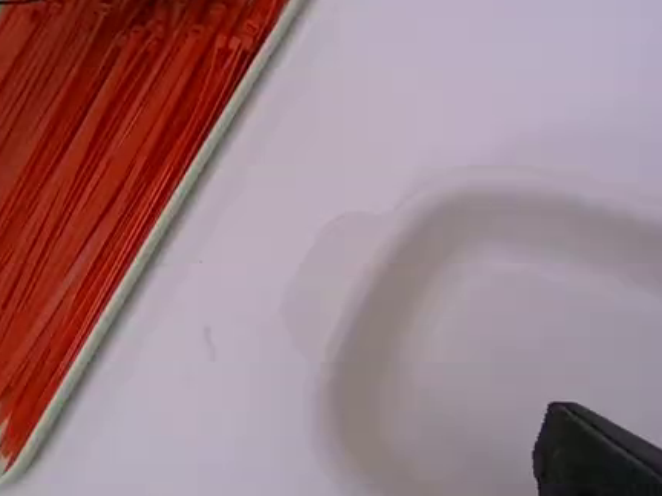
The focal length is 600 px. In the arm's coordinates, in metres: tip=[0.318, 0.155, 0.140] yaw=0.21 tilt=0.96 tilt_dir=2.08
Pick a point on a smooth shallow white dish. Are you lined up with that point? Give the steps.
Smooth shallow white dish: at (492, 305)
Where the gripper would land, going straight down: (423, 481)
Error right in the picture ≈ 0.037 m
Error up in the picture ≈ 0.068 m
Picture right, in the arm's axes = (cos(yaw), sin(yaw)) = (cos(0.21), sin(0.21)) = (0.978, 0.208)
Picture up, in the arm's axes = (-sin(yaw), cos(yaw)) = (-0.208, 0.978)
Move = error right * picture right + error up * picture up = 0.037 * (0.978, 0.208) + 0.068 * (-0.208, 0.978) = (0.022, 0.074) m
Goal = tip + move = (0.318, 0.155) + (0.022, 0.074) = (0.340, 0.229) m
Length of the move = sqrt(0.022^2 + 0.074^2) = 0.077 m
Lined up (within 0.02 m)? 0.077 >= 0.02, so no
